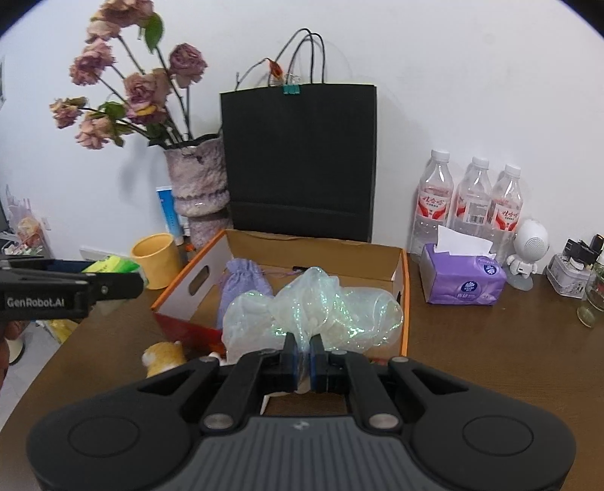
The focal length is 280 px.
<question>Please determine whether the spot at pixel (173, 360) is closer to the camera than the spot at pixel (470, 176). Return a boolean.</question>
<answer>True</answer>
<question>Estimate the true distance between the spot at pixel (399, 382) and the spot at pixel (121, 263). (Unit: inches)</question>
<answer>Roughly 7.9 inches in a straight line.</answer>
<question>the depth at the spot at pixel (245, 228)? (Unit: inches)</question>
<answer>I'd estimate 20.3 inches.</answer>
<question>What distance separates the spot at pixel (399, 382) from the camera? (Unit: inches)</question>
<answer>Around 3.0 inches.</answer>
